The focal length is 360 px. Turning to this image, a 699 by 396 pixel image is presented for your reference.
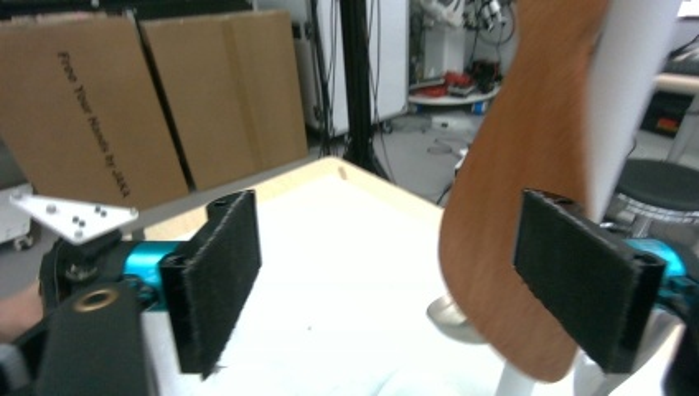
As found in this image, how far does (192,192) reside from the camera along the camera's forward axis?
2100 mm

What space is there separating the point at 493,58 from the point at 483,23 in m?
0.498

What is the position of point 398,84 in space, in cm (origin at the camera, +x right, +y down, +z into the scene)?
(36.3, -84.5, 270.1)

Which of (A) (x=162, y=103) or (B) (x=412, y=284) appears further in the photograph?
(A) (x=162, y=103)

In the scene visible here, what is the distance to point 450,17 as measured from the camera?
2.675 metres

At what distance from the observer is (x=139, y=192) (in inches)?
75.45

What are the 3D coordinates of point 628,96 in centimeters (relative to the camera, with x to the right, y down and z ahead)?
(9.5, -3.4, 12.1)

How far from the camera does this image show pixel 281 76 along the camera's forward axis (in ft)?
6.925

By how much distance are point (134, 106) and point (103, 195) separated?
48.6cm

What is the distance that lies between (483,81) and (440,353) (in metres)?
3.182

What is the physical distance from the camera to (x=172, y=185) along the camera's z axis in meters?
2.005

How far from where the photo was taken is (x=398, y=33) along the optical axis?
2504mm

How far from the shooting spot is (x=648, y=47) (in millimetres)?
114

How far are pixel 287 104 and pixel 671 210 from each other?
1864 mm

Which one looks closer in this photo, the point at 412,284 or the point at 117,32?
the point at 412,284

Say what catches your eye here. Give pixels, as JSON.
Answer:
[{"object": "blade", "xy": [515, 205]}]

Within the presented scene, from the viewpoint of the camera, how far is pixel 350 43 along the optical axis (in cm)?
144.2
